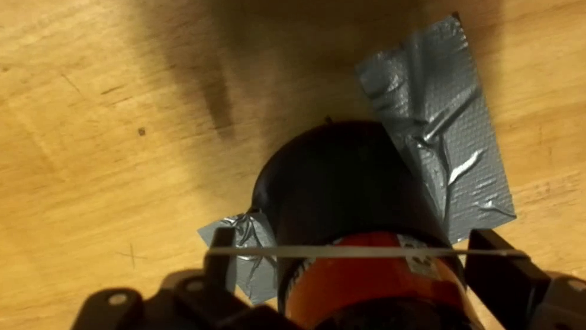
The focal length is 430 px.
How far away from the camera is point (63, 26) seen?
18.6 centimetres

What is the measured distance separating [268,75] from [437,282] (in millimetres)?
115

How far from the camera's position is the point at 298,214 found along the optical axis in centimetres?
19.2

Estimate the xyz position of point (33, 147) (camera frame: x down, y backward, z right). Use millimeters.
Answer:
(-9, -216, -133)

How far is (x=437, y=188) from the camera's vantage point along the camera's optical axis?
233mm

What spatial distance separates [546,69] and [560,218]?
0.094 metres

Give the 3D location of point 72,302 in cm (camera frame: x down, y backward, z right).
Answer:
(9.0, -27.5, -14.5)

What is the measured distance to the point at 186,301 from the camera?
10.3 centimetres

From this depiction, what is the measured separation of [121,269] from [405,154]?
18.1cm

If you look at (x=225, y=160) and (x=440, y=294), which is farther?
(x=225, y=160)

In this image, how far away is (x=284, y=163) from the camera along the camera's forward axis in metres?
0.217

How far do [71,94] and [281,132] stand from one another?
0.334 ft

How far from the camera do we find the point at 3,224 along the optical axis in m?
0.240

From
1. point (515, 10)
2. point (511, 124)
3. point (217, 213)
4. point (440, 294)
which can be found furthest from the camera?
point (217, 213)

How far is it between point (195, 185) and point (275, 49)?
8.5cm

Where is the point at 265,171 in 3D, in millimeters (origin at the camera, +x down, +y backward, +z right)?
(3, -226, -15)

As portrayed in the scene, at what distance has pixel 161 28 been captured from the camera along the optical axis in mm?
189

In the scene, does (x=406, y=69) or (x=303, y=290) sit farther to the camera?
(x=406, y=69)

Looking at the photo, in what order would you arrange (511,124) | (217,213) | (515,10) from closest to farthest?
(515,10)
(511,124)
(217,213)

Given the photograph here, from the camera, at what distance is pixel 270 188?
0.219 m

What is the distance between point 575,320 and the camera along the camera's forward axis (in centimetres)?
9.6

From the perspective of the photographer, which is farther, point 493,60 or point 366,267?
point 493,60

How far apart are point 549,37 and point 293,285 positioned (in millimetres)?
156
